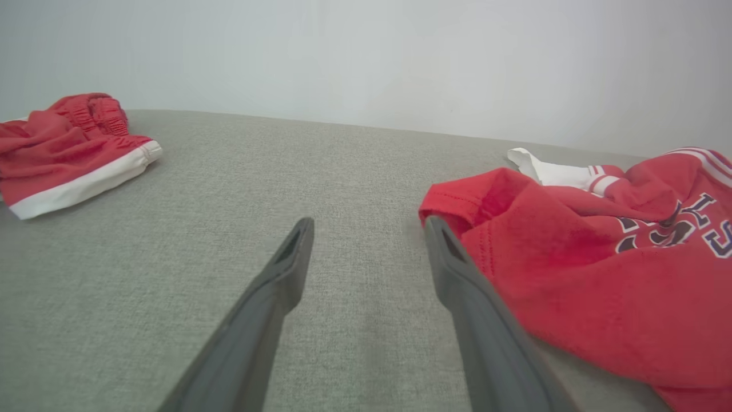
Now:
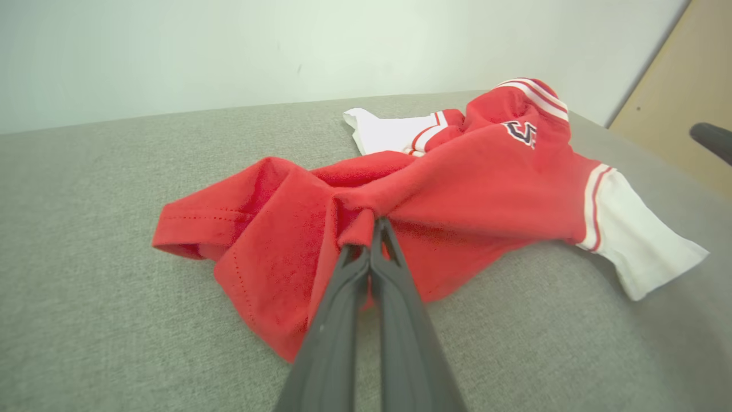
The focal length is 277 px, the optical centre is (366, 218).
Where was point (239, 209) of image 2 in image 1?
[482, 199]
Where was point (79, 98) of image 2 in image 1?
[289, 101]
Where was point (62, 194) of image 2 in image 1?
[314, 164]
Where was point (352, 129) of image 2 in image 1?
[515, 164]
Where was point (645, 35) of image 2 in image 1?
out of view
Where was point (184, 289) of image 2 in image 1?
[412, 248]
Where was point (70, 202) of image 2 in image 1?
[321, 170]
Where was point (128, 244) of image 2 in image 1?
[368, 208]
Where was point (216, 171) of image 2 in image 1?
[417, 173]
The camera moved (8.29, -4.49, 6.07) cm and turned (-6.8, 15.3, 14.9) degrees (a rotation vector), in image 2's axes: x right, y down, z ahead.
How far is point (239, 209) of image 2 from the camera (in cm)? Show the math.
Match in image 1: (482, 199)
Lens distortion: small
With the camera's turn undone = (482, 199) rotated by (6.8, -15.3, -14.9) degrees = (392, 149)
Shift in x = 392 − 239 = 153 px
Pixels from centre = 392 − 366 = 26 px
Depth = (focal length × move right − pixels from centre × move ahead) / shift = (277 × 8.29 − 26 × 6.07) / 153 = (2296.33 − 157.82) / 153 = 2138.51 / 153 = 14.0 cm
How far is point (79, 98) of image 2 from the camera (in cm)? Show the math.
Match in image 1: (289, 101)
Lens distortion: too large to triangulate
Estimated depth ≈ 38.0 cm
